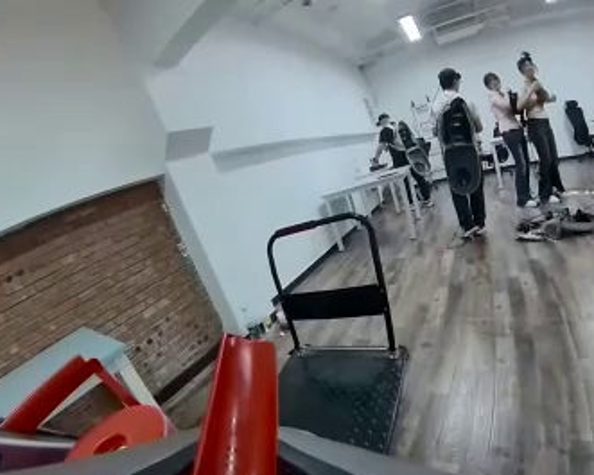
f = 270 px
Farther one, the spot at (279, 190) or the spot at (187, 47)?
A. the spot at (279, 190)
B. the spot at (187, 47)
A.
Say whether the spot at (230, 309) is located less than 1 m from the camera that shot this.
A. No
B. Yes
A.
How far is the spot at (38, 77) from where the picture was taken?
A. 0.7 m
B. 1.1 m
B.
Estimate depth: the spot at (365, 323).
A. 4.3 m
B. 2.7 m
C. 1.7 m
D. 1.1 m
C.
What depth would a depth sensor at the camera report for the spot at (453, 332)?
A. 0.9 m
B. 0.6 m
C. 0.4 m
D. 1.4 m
D.
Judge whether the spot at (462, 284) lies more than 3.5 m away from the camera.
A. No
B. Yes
A.
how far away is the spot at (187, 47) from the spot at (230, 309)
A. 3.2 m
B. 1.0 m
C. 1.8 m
C.
